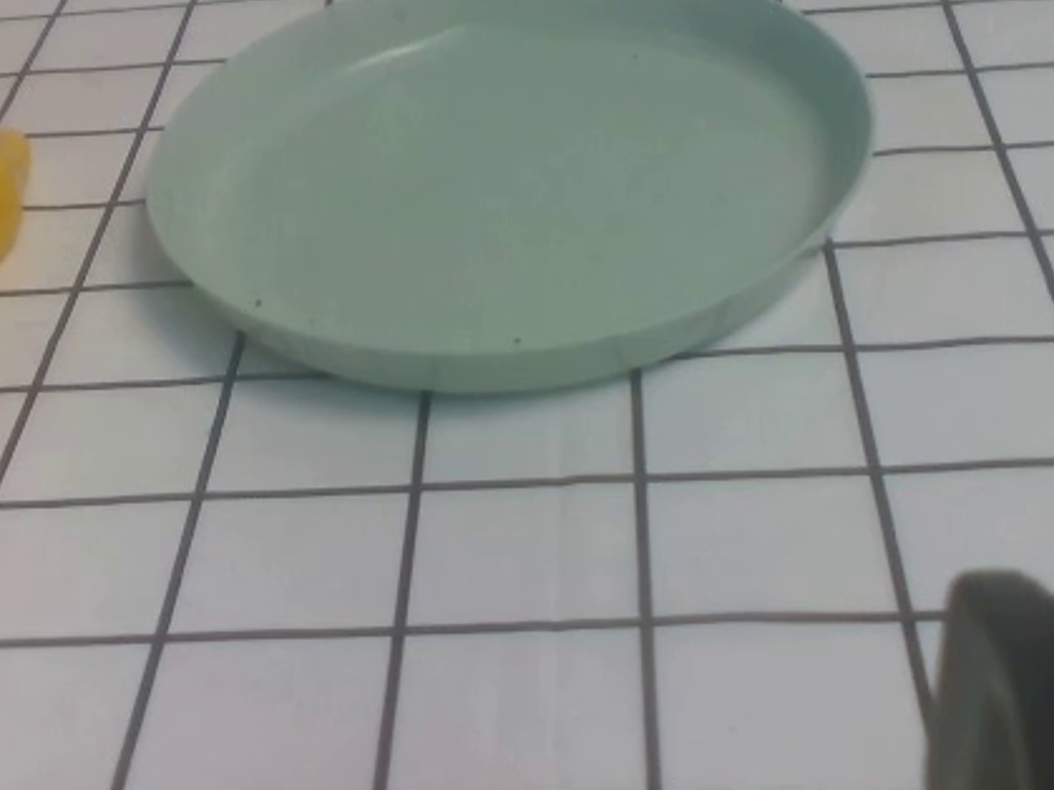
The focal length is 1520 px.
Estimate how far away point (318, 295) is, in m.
0.389
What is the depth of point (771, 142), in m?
0.422
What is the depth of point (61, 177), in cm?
46.0
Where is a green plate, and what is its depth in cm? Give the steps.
Pixel: (496, 179)
Edge pixels: (149, 209), (868, 149)
Span in pixels = √((868 − 149)² + (209 − 149)²) = 721 px
Physical span ≈ 18.8 cm
Depth = focal length × physical span / span in pixels = 1520 × 18.8 / 721 = 39.6 cm
